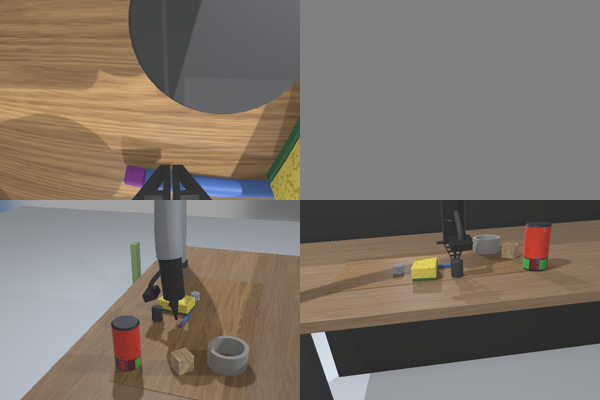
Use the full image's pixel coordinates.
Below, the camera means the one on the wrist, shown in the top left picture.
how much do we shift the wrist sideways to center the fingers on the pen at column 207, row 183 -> Right by 17 mm
